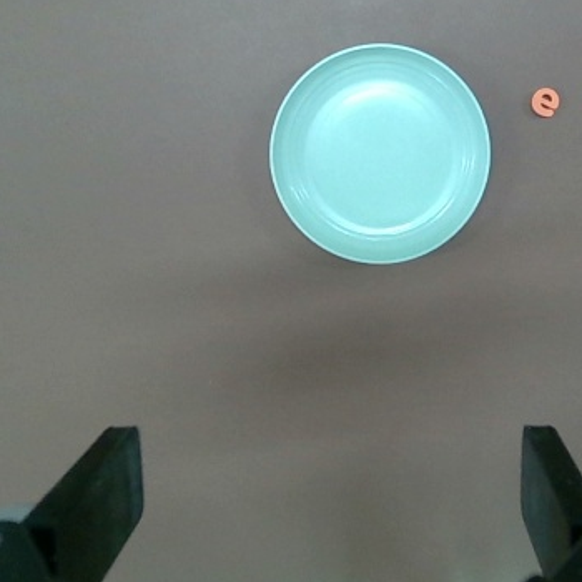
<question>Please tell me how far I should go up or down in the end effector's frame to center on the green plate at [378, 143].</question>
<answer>73mm up.</answer>
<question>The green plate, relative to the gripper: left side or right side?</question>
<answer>Right.</answer>
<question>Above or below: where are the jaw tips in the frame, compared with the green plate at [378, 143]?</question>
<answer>Below.</answer>
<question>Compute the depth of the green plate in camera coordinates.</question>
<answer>595mm.</answer>
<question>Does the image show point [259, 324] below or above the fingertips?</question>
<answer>Above.</answer>
